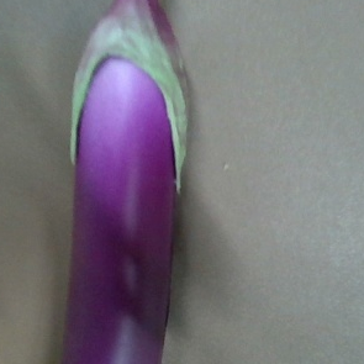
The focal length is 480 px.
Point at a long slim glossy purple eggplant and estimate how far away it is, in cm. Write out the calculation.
Location: (121, 301)
Endpoints: (72, 243), (171, 255)
Size in the image = sqrt((171 - 72)**2 + (255 - 243)**2) = 100 px
Physical size ~ 3.3 cm
Depth = focal length * physical size / size in the image = 480 * 3.3 / 100 = 15.8 cm
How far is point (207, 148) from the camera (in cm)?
17.6
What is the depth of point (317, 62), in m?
0.163
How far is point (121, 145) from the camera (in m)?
0.141
